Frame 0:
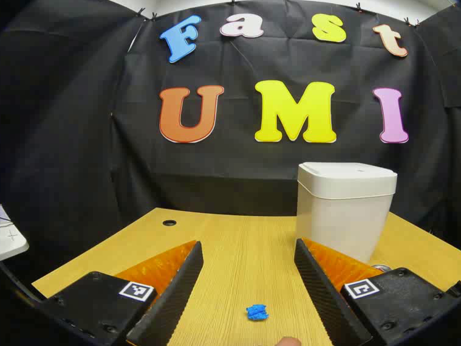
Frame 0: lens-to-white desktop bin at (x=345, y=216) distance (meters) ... 0.273
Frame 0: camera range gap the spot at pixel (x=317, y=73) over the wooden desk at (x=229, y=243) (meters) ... 0.128
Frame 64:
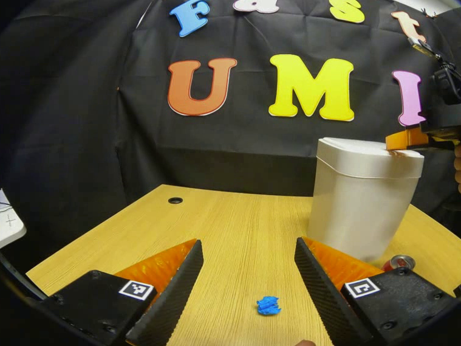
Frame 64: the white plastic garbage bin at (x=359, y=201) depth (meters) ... 0.243
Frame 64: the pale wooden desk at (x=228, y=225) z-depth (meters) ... 0.482
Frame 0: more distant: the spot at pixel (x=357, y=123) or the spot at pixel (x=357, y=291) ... spot at pixel (x=357, y=123)
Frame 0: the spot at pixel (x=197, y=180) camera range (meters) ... 0.726
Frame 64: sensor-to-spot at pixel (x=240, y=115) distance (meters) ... 0.656
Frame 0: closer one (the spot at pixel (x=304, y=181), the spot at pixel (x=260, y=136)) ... spot at pixel (x=304, y=181)
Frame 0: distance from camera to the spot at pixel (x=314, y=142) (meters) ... 0.673
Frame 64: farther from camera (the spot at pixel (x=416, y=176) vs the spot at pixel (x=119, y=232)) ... spot at pixel (x=119, y=232)
